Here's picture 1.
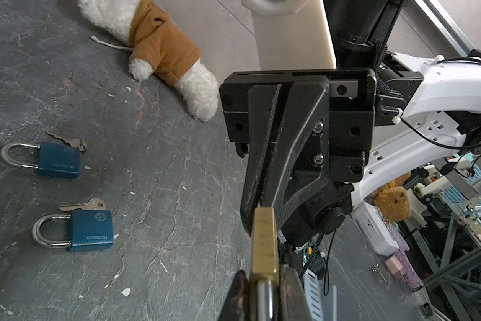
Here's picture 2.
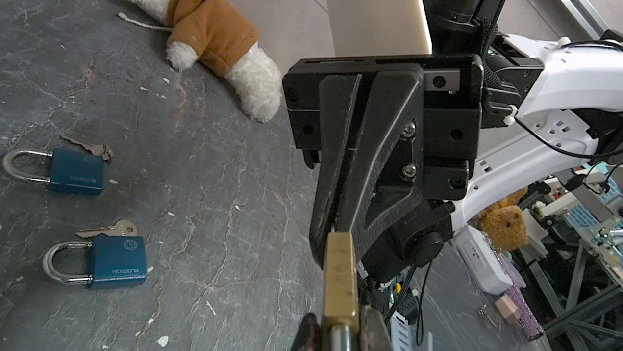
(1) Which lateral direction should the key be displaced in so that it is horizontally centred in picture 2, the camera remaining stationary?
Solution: right
